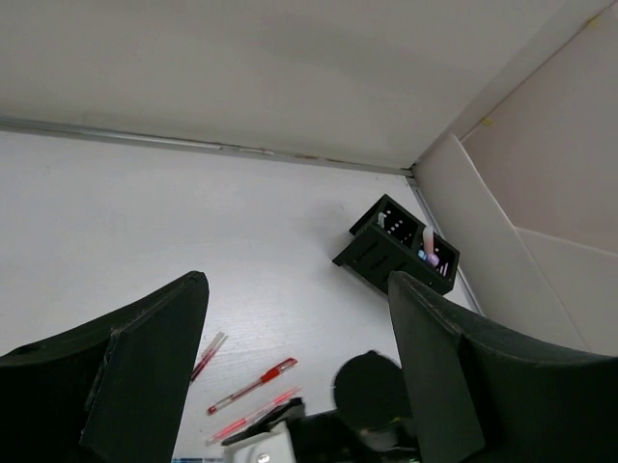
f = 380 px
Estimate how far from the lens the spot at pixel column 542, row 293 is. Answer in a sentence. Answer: The camera's distance to the spot at pixel column 542, row 293 comes out to 809 millimeters.
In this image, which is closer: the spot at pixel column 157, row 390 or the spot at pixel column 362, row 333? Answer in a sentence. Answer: Out of the spot at pixel column 157, row 390 and the spot at pixel column 362, row 333, closest to the camera is the spot at pixel column 157, row 390.
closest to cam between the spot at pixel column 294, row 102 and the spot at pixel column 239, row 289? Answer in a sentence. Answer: Between the spot at pixel column 294, row 102 and the spot at pixel column 239, row 289, the lens is nearest to the spot at pixel column 239, row 289.
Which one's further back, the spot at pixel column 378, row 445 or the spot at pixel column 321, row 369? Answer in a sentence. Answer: In terms of distance to the camera, between the spot at pixel column 378, row 445 and the spot at pixel column 321, row 369 the larger belongs to the spot at pixel column 321, row 369.
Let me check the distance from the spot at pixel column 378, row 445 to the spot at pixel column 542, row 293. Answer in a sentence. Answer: Measured point to point, the spot at pixel column 378, row 445 and the spot at pixel column 542, row 293 are 701 millimeters apart.
